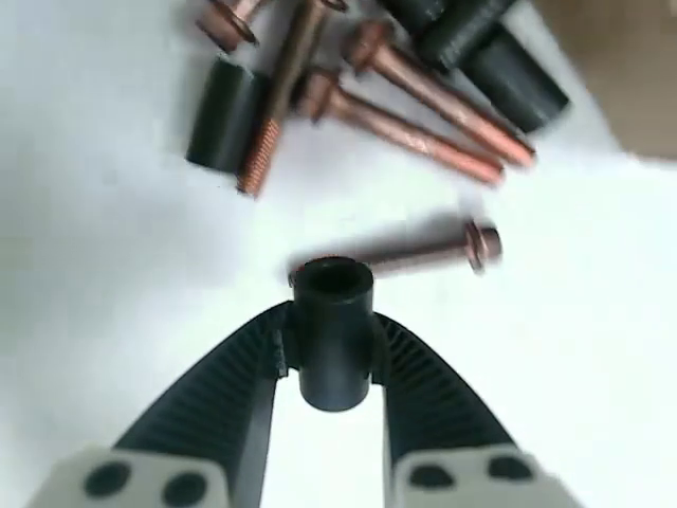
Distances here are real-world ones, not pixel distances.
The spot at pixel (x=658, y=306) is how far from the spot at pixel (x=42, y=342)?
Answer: 255 mm.
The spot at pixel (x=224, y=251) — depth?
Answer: 185 mm.
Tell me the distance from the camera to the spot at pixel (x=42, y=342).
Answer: 193 mm.
